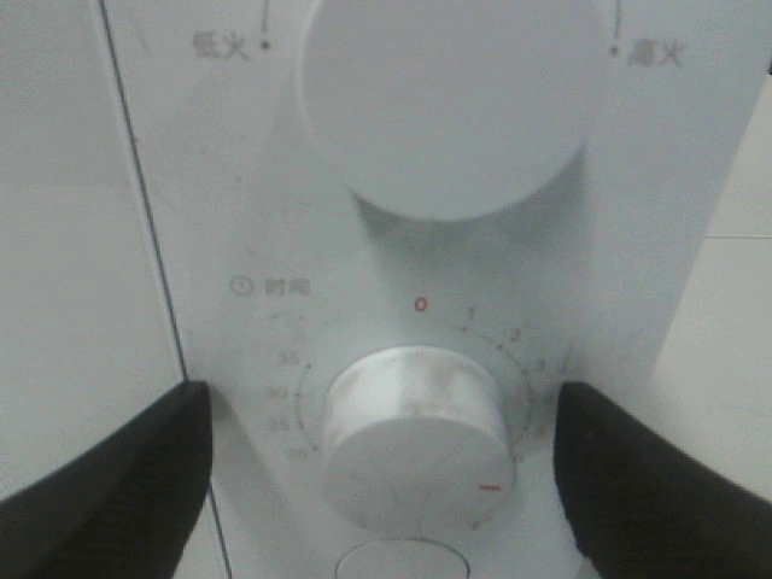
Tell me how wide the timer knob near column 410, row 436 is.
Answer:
Approx. 3.4 cm.
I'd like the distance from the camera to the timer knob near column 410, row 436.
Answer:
Approx. 10.6 cm.
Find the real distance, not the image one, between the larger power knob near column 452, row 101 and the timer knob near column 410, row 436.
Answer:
Approx. 6.0 cm.
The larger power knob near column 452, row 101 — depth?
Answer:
Approx. 7.2 cm.
